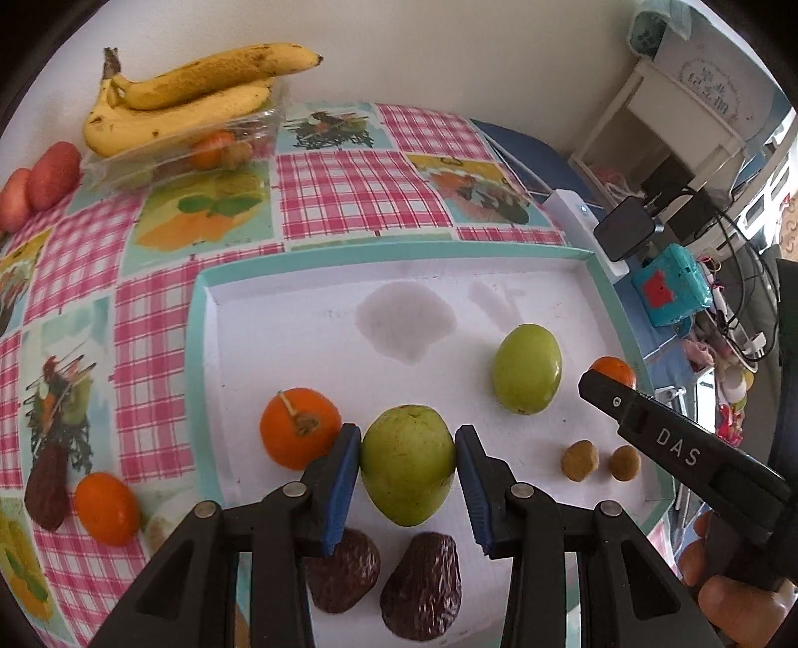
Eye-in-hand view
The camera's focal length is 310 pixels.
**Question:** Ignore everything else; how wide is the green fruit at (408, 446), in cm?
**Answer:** Approx. 3.7 centimetres

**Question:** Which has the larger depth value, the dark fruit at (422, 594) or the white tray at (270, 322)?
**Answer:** The white tray

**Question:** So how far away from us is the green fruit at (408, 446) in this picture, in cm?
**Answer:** Approx. 10.5 centimetres

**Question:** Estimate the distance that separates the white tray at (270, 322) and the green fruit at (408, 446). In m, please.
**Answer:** Approx. 0.099 metres

